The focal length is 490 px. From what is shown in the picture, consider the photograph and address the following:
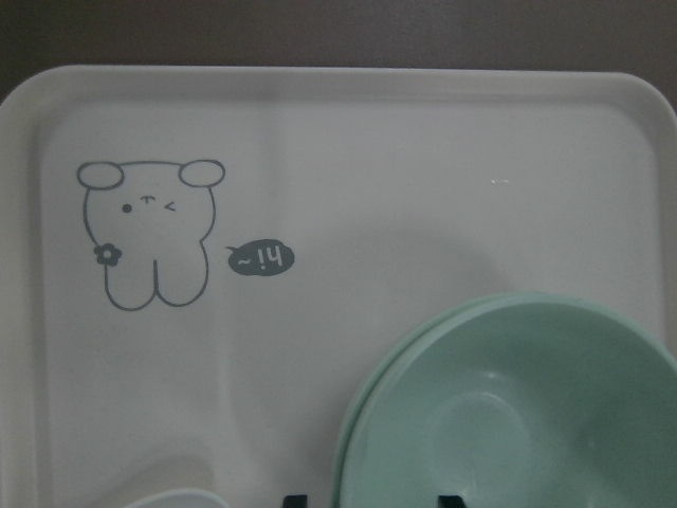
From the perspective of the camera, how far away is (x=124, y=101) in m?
0.207

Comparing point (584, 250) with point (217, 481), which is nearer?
point (217, 481)

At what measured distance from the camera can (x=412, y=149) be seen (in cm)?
22.7

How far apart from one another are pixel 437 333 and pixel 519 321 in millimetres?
33

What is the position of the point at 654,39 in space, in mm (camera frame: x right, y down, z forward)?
(161, -111, 250)

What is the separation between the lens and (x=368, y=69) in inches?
8.76

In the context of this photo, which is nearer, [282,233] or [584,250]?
[282,233]

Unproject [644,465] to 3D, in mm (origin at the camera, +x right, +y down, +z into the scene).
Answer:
(122, 83, 195)

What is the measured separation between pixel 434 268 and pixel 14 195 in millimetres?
180

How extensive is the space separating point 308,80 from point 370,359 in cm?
12.7

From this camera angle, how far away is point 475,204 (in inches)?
9.08

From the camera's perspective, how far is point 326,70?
0.219 meters

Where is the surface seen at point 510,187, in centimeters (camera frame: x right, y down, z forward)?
(8.1, -3.3, 23.4)

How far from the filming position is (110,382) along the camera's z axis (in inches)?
8.00

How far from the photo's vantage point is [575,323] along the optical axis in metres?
0.193

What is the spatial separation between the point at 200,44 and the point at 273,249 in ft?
0.309

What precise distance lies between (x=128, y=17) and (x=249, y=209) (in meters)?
0.096

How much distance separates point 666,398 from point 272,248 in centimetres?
16.8

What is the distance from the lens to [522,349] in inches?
7.99

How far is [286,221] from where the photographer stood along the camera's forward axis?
217 millimetres
